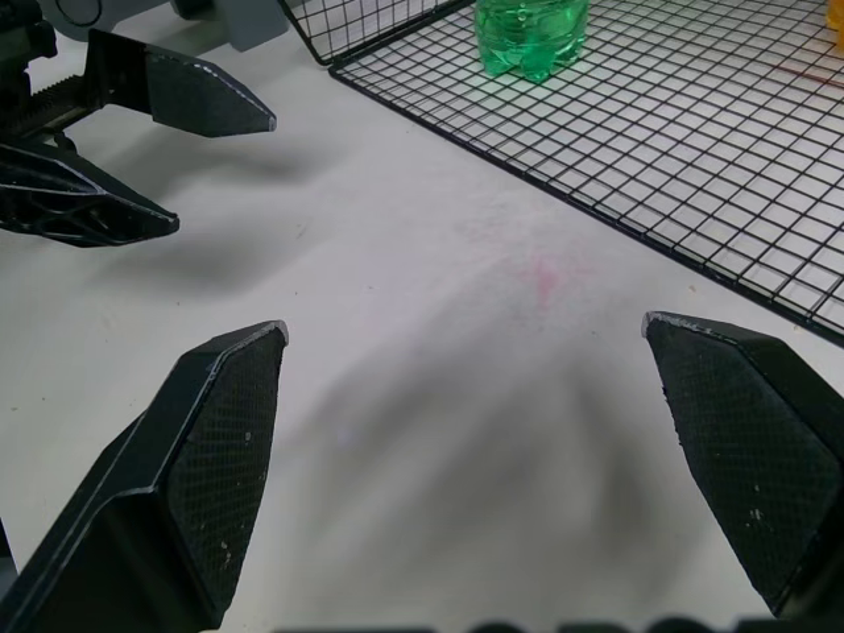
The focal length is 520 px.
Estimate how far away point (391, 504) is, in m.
0.150
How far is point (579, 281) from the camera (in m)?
0.196
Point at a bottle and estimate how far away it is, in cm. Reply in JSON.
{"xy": [532, 36], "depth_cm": 27.0}
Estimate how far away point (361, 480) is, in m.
0.155
